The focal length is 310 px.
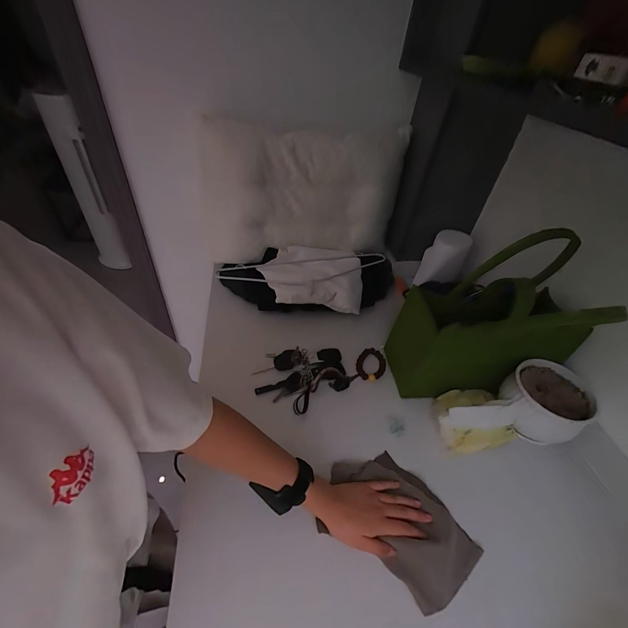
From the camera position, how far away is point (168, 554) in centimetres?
53.1

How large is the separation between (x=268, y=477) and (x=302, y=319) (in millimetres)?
413

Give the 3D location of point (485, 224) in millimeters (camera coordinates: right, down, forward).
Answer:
(472, -245, 862)

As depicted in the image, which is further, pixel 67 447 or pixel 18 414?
pixel 67 447

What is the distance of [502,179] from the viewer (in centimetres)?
79.4

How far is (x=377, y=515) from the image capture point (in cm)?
45.3

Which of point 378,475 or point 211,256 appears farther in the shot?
point 211,256

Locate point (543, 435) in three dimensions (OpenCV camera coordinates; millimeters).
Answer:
(413, 219, 565)

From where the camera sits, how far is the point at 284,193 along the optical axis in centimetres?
73.0

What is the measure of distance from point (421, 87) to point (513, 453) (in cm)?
84.5

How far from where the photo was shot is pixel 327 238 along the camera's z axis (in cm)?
85.1

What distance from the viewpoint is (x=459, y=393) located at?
2.013 feet

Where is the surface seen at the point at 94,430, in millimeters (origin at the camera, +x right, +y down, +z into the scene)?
(-161, 86, 231)

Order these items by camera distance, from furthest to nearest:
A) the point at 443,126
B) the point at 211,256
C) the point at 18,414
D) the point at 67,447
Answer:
the point at 211,256
the point at 443,126
the point at 67,447
the point at 18,414

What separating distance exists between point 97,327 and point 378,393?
1.734 feet

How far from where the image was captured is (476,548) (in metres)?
0.455

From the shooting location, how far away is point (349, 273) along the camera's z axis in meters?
0.783

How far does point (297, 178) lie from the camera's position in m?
0.706

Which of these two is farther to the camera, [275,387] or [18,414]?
[275,387]

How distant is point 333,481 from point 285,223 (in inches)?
23.14

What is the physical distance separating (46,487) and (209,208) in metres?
0.721

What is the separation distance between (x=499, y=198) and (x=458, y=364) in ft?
1.684

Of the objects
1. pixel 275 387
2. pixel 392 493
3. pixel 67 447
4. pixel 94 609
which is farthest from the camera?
pixel 275 387
